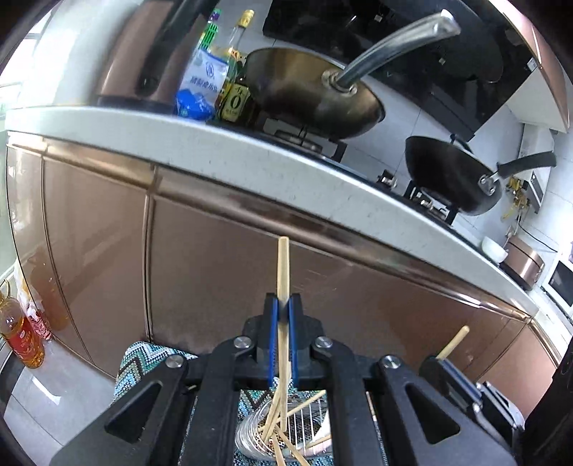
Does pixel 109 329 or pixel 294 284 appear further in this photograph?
pixel 109 329

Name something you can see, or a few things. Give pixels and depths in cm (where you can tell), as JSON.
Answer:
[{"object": "metal wire basket", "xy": [304, 426]}, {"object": "zigzag-patterned cloth", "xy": [143, 358], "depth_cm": 26.1}, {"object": "bamboo chopstick", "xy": [282, 265], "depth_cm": 12.1}]

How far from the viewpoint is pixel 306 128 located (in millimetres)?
433

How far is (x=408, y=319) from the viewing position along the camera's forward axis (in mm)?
285

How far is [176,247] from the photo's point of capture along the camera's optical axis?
23.0cm

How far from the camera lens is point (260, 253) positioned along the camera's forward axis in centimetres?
23.1

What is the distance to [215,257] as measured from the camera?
235mm

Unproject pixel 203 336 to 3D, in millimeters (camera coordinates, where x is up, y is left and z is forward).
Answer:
(-145, 122, 299)

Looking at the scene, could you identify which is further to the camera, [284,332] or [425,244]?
[425,244]

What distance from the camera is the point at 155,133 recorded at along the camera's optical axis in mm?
168

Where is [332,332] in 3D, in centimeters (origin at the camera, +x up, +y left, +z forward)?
(-13.0, -7.0, 29.1)

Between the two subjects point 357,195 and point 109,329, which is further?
point 109,329

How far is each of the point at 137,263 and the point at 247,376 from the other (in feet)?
0.81

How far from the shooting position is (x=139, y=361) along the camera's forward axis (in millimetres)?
251

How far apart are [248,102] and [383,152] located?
50.5 cm

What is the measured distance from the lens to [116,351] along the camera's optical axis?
1.162ft

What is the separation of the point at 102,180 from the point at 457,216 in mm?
1222

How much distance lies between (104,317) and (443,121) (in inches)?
46.91
